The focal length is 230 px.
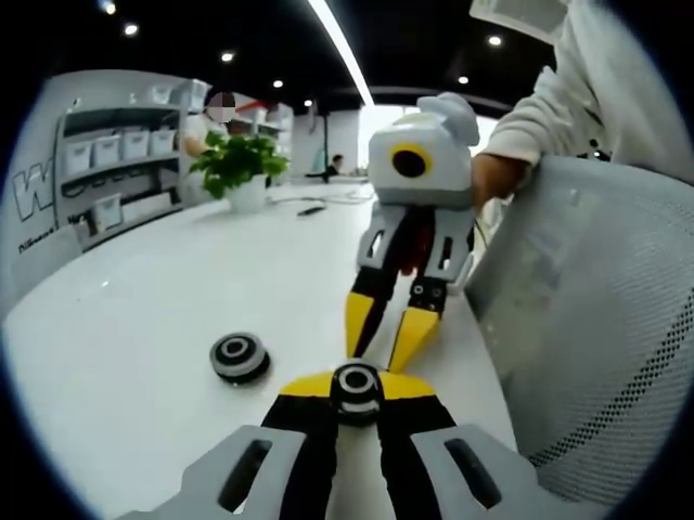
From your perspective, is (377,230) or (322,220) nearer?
(377,230)

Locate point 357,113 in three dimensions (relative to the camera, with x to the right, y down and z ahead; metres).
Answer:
(0.097, -3.476, 4.412)

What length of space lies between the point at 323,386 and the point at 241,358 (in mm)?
71

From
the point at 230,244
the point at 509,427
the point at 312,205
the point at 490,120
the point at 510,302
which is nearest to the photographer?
the point at 509,427

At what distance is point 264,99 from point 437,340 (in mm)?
4877

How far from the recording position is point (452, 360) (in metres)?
0.155

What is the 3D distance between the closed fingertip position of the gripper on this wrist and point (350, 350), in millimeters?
32

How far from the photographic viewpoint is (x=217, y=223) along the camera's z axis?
59.1 cm

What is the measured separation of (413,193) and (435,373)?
128 millimetres

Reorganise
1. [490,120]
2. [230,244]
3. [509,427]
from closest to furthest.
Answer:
1. [509,427]
2. [230,244]
3. [490,120]

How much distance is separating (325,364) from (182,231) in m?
0.642

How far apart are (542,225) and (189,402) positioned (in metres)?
0.337

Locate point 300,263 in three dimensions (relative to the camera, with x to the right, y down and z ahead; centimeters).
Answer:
(-7.4, -0.3, 32.1)

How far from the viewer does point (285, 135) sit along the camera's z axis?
3.937 metres

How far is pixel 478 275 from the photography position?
0.252 m

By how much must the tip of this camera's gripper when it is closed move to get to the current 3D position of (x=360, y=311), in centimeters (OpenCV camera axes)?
(0.2, -2.8, 3.8)

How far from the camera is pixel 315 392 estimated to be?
8.5 cm

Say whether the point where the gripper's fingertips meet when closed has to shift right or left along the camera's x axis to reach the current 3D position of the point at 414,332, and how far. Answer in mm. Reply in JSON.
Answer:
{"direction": "right", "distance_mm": 33}

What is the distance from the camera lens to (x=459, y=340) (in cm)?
17.5

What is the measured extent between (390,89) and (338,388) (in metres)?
5.050

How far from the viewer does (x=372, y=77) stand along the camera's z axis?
130.29 inches

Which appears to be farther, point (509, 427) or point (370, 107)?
point (370, 107)

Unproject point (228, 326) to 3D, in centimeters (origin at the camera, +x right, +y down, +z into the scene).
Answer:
(-11.6, 5.7, 18.7)

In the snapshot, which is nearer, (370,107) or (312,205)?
(312,205)

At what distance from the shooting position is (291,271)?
298mm

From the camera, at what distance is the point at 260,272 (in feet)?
0.967

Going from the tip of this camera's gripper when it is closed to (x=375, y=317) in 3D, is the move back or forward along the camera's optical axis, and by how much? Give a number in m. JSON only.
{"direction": "forward", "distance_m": 0.044}
